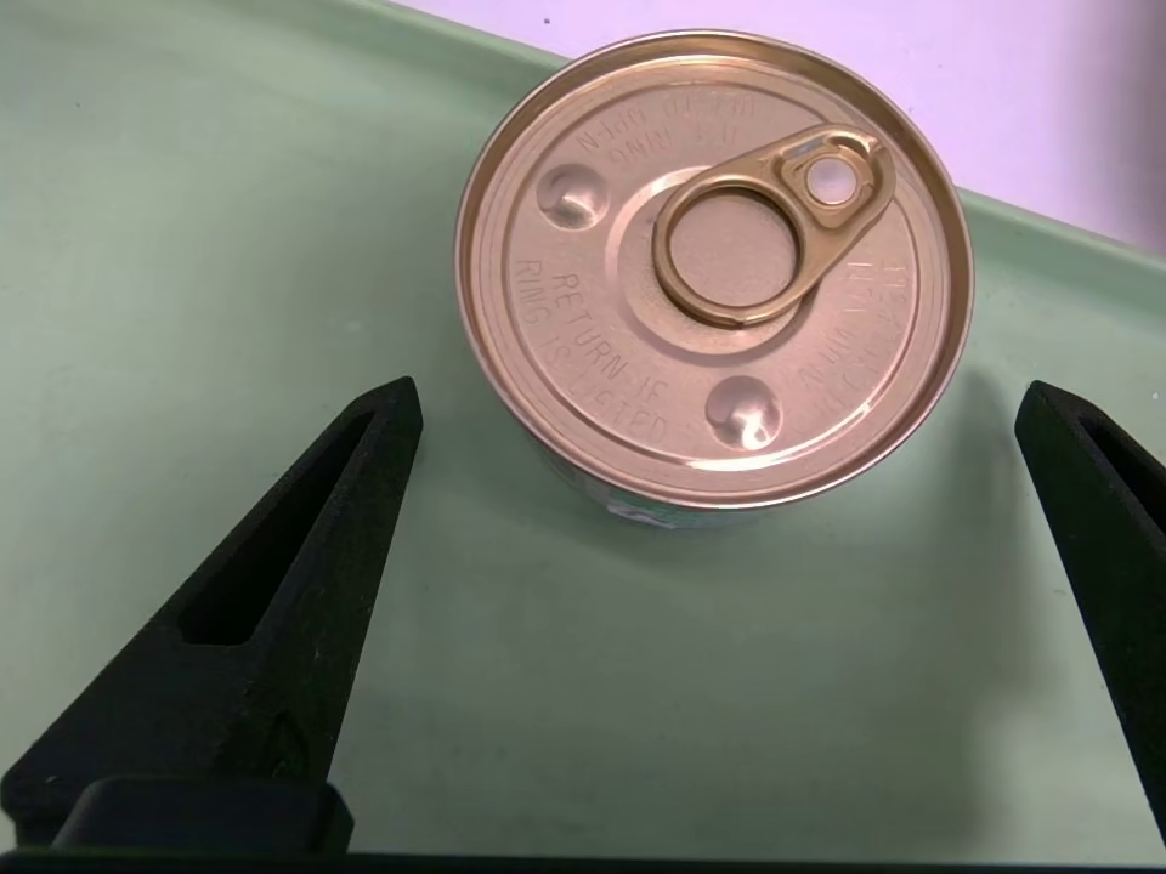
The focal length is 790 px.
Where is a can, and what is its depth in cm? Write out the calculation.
Location: (714, 253)
Opposite edges: (562, 68), (864, 470)
Apparent size = √((864 − 562)² + (470 − 68)²) = 503 px
Actual size ≈ 6.5 cm
Distance from the camera = focal length × actual size ÷ apparent size = 790 × 6.5 ÷ 503 = 10.2 cm
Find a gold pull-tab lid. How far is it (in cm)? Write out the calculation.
Location: (768, 171)
Opposite edges: (657, 278), (893, 180)
Apparent size = √((893 − 657)² + (278 − 180)²) = 256 px
Actual size ≈ 3.3 cm
Distance from the camera = focal length × actual size ÷ apparent size = 790 × 3.3 ÷ 256 = 10.2 cm
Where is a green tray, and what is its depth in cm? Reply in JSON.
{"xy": [794, 687], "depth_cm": 12.2}
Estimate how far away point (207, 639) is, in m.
0.076
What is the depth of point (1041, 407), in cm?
11.0
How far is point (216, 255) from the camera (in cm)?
13.6
